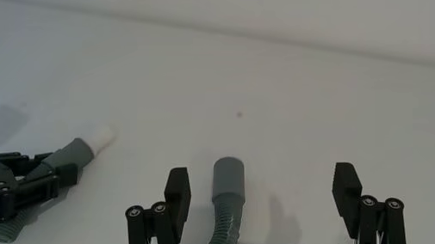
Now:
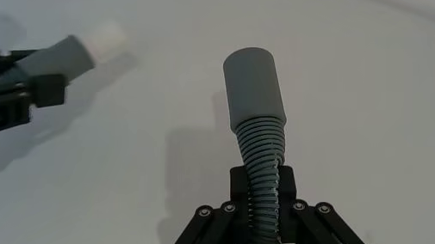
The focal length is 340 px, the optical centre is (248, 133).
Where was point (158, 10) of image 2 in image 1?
[157, 116]
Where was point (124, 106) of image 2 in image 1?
[135, 185]
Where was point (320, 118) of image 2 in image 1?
[282, 183]
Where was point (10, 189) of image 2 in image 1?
out of view
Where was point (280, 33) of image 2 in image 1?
[248, 125]
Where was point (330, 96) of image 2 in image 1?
[288, 167]
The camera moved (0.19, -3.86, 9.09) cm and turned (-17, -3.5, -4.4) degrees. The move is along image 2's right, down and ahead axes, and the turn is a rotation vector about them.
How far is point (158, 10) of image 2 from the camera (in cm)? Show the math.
Match in image 1: (157, 116)
Lens distortion: small
Corrected for the turn = (157, 116) rotated by (17, 3.5, 4.4) degrees = (180, 5)
Parallax in x = 180 - 158 = 22 px
Pixels from centre = 180 - 248 = -68 px
Depth = (focal length × move right - pixels from centre × move ahead) / parallax = (340 × 0.19 - (-68) × 9.09) / 22 = (64.6 - (-618.12)) / 22 = 682.72 / 22 = 31.0 cm
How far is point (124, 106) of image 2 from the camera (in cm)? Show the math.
Match in image 1: (135, 185)
Lens distortion: small
Corrected for the turn = (135, 185) rotated by (17, 3.5, 4.4) degrees = (158, 75)
Parallax in x = 158 - 124 = 34 px
Pixels from centre = 158 - 248 = -90 px
Depth = (focal length × move right - pixels from centre × move ahead) / parallax = (340 × 0.19 - (-90) × 9.09) / 34 = (64.6 - (-818.1)) / 34 = 882.7 / 34 = 26.0 cm
